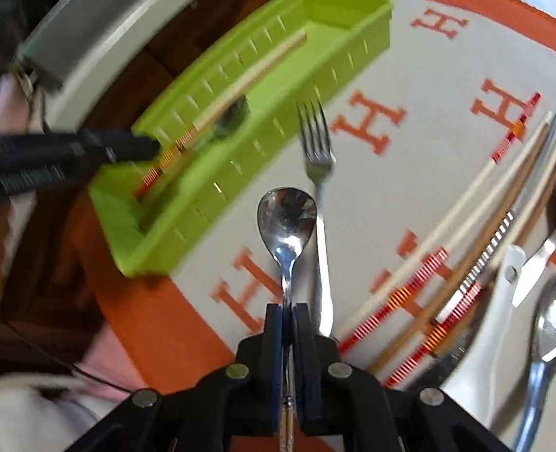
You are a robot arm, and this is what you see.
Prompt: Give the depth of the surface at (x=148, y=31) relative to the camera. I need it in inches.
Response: 10.8 inches

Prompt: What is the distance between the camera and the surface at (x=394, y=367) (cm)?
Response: 15.3 centimeters

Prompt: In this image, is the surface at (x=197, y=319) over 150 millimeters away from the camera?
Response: yes

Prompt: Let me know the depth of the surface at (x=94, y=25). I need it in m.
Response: 0.258 meters

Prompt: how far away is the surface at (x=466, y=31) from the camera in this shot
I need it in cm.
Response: 20.4 centimeters

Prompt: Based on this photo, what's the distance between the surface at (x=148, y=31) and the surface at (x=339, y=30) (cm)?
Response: 22.1 centimeters

